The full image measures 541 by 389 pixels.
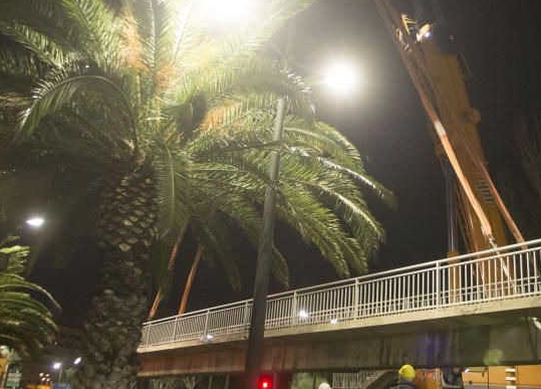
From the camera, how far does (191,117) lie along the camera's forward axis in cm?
910

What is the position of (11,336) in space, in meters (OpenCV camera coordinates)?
(-7.97, 4.43, 19.47)

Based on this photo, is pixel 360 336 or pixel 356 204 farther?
pixel 360 336

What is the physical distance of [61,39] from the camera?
30.8ft

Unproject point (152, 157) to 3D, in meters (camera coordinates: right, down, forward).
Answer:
(-1.85, -0.59, 9.67)

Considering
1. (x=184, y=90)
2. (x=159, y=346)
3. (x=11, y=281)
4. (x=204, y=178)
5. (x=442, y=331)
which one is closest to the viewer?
(x=184, y=90)

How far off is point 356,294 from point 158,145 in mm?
8074

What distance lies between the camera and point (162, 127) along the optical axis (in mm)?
9821

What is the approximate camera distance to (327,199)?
13.0m

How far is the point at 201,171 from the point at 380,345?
713 centimetres

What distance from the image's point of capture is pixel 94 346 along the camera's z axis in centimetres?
913

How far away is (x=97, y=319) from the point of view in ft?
30.4

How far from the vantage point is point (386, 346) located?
14829 millimetres

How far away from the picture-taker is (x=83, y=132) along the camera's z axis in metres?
10.0

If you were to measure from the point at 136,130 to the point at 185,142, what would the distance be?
77 centimetres

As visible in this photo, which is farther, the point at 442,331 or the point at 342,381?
the point at 342,381

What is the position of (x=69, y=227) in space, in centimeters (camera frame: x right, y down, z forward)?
(-429, 73, 1340)

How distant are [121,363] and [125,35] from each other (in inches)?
214

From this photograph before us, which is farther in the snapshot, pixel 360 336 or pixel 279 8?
pixel 360 336

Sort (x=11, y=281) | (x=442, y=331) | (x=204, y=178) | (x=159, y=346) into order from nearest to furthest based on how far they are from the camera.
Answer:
(x=204, y=178), (x=442, y=331), (x=11, y=281), (x=159, y=346)

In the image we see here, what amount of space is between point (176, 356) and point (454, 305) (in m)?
15.3

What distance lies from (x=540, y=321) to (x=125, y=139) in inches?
350

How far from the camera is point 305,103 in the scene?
958cm
